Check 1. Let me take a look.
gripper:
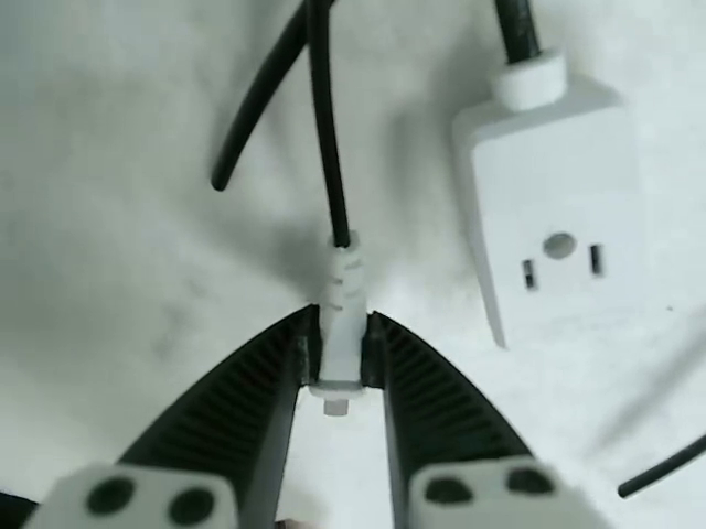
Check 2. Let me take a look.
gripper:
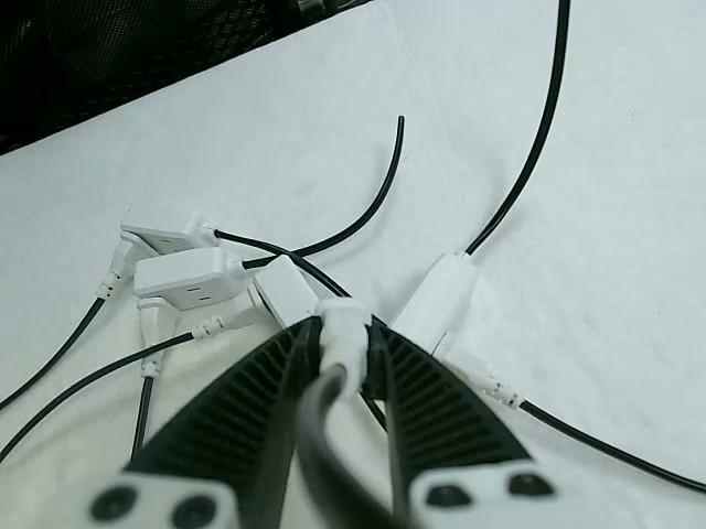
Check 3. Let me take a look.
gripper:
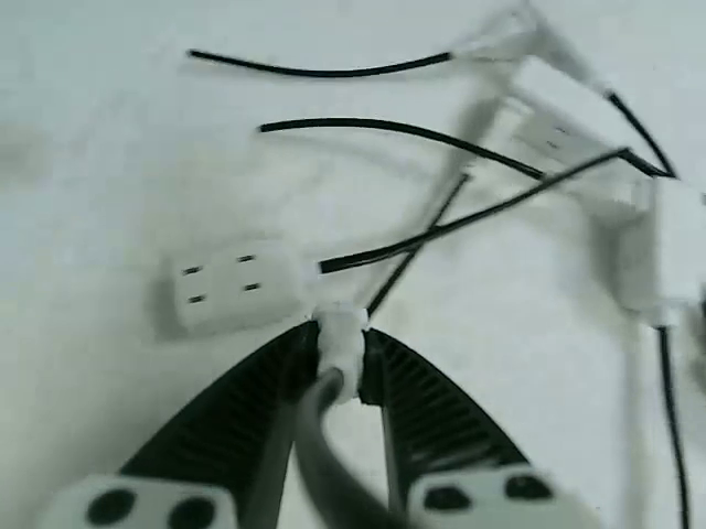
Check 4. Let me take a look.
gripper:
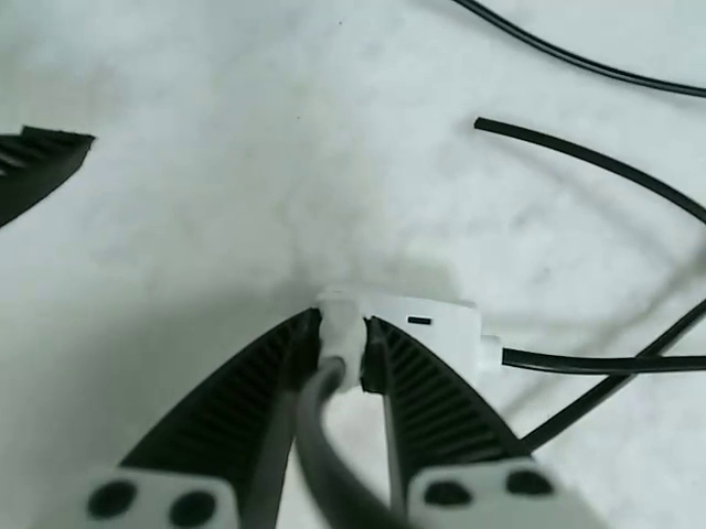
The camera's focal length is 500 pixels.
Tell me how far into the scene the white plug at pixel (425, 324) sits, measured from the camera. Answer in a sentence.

The white plug at pixel (425, 324) sits 146 millimeters from the camera.

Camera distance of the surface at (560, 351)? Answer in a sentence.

The camera is separated from the surface at (560, 351) by 166 millimeters.

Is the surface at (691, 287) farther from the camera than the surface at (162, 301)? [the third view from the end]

No.

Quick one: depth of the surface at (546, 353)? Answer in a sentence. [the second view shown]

The camera is separated from the surface at (546, 353) by 210 millimeters.

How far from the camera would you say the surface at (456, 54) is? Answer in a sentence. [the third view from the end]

The z-distance from the camera to the surface at (456, 54) is 314 millimeters.

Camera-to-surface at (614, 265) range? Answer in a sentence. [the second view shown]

Along the camera's viewing axis, the surface at (614, 265) is 221 millimeters out.

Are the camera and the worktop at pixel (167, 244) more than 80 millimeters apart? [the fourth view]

Yes.

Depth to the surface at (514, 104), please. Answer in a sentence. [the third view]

From where the picture was taken, the surface at (514, 104) is about 207 millimeters away.

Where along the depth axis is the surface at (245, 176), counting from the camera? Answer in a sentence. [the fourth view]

The surface at (245, 176) has a depth from the camera of 166 millimeters.

